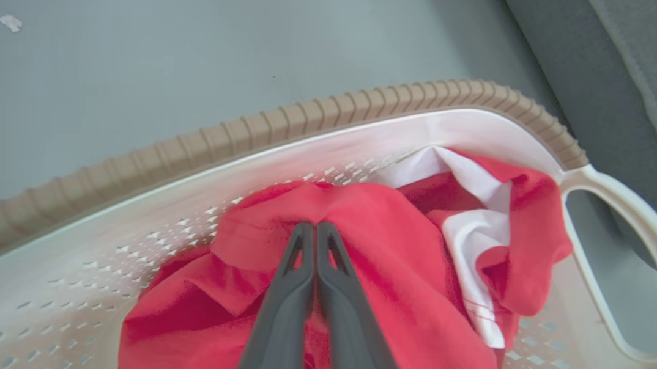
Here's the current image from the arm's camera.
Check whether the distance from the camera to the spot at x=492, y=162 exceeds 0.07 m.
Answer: yes
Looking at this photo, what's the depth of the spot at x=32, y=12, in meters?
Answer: The camera is 0.222 m from the spot at x=32, y=12.
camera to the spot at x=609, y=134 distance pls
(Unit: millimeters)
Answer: Close to 276 mm.
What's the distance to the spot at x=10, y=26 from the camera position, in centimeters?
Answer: Somewhere near 21.3 cm.
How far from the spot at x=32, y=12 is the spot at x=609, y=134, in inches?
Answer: 20.1 in or so.
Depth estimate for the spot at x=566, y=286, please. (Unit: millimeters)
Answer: Looks like 137 mm.
